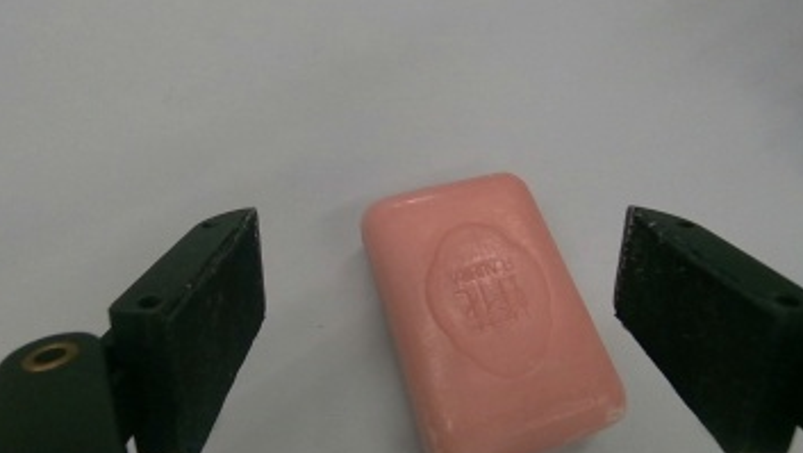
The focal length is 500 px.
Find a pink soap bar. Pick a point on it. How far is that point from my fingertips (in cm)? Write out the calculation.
Where the fingertips would meet: pixel (431, 242), depth: about 11.4 cm
Pink soap bar: pixel (508, 367), depth: about 12.3 cm
Ahead = object depth - fingertip depth = 12.3 - 11.4 = 0.9 cm
Right of the fingertips: about 2.0 cm
Down from the fingertips: about 3.2 cm
Distance = sqrt(ahead^2 + right^2 + down^2) = sqrt(0.9^2 + 2.0^2 + 3.2^2) = 3.9 cm
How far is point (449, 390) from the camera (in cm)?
12.1
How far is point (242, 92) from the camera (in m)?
0.197
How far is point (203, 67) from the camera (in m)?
0.202
